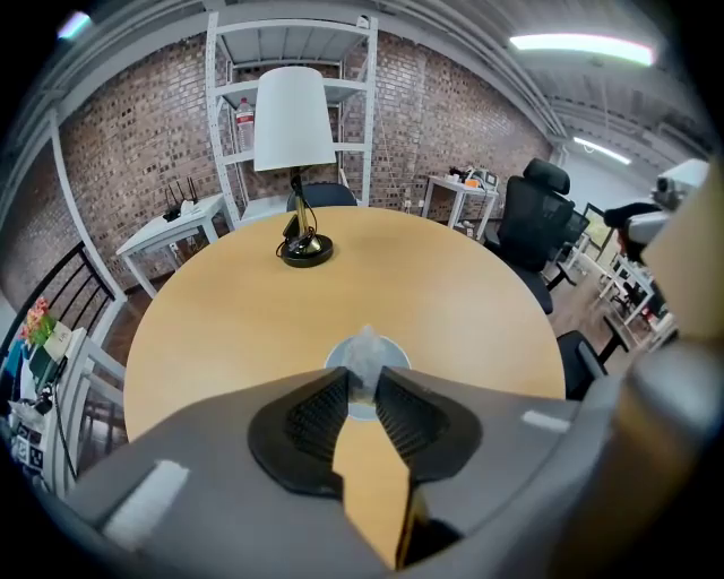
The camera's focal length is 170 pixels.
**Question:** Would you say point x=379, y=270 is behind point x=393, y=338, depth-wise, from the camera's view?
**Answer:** yes

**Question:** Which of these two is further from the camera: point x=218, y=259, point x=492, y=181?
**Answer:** Point x=492, y=181, by depth.

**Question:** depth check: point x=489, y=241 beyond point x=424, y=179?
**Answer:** no

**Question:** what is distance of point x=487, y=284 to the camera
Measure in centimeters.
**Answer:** It's 35.6 cm away.

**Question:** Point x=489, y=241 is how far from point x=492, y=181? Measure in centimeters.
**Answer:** 172.9 cm or so.

